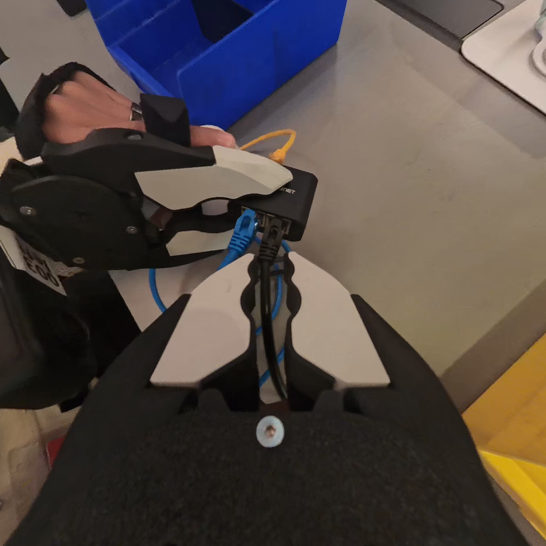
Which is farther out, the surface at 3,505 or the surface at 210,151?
The surface at 3,505
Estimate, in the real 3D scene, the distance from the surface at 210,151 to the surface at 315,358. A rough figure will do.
11 centimeters
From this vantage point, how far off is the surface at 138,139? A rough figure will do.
11 centimeters
